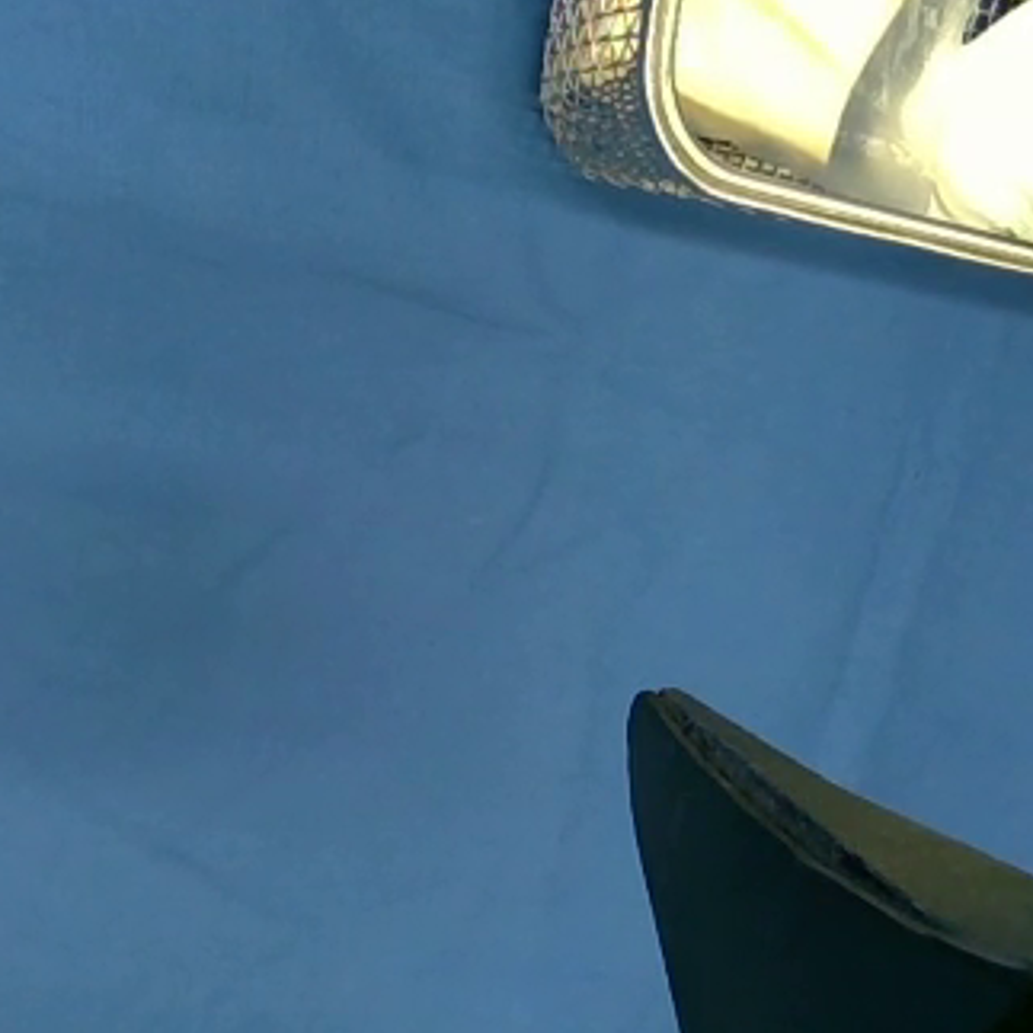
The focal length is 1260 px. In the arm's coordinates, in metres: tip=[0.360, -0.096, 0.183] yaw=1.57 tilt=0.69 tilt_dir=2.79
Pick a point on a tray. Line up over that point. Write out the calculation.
Tray: pixel (606, 11)
Where the gripper would land: (148, 478)
Gap right in the image ≈ 0.092 m
Gap up in the image ≈ 0.102 m
Image right, in the arm's axes = (cos(yaw), sin(yaw)) = (cos(1.57), sin(1.57)) = (0.001, 1.000)
Image up, in the arm's axes = (-sin(yaw), cos(yaw)) = (-1.000, 0.001)
Move = gap right × image right + gap up × image up = 0.092 × (0.001, 1.000) + 0.102 × (-1.000, 0.001) = (-0.102, 0.092) m
Target = tip + move = (0.360, -0.096) + (-0.102, 0.092) = (0.258, -0.004) m
Distance to move = √((-0.102)² + 0.092²) = 0.137 m
Already lined up (within 0.02 m)? 0.137 ≥ 0.02, so no
